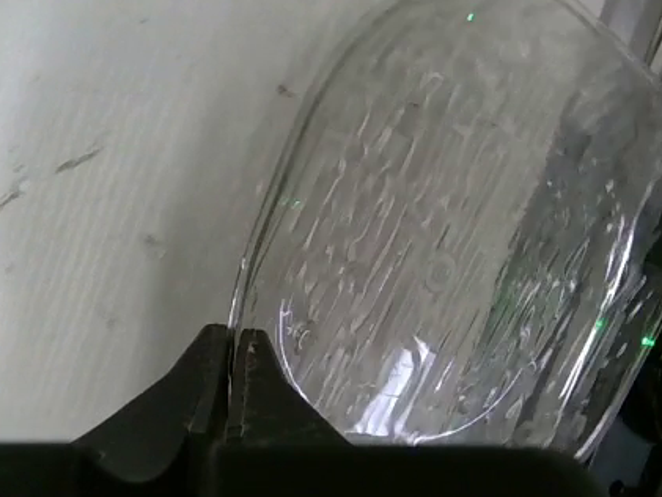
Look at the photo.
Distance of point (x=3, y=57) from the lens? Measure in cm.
The camera is 12.9 cm from point (x=3, y=57).

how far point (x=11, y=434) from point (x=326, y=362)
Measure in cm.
Somewhere around 8.3 cm.

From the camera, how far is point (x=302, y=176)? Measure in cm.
Its depth is about 16.0 cm.

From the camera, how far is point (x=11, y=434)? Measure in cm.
It's roughly 14.3 cm from the lens.

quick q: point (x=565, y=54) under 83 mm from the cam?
No.

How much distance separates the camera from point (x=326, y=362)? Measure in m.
Point (x=326, y=362) sits about 0.170 m away.

